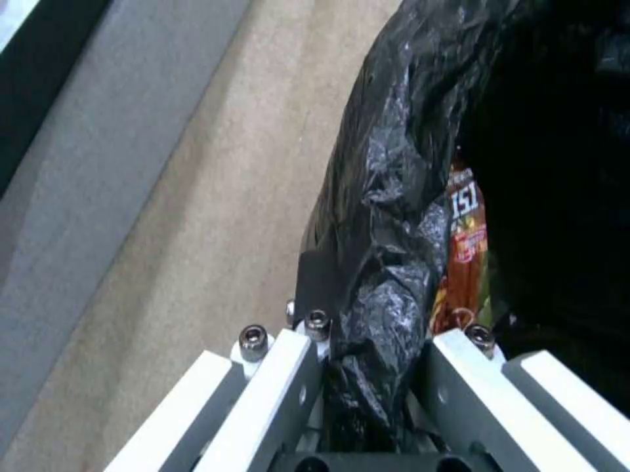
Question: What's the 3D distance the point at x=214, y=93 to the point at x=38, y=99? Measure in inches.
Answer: 11.5 in

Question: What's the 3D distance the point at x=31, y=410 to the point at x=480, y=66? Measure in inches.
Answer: 21.9 in

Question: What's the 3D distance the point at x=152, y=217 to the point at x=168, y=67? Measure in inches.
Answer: 6.5 in

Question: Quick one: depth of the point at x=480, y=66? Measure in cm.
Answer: 10.4 cm

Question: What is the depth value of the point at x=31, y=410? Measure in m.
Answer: 0.407 m

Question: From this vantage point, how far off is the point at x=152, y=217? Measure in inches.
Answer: 19.0 in

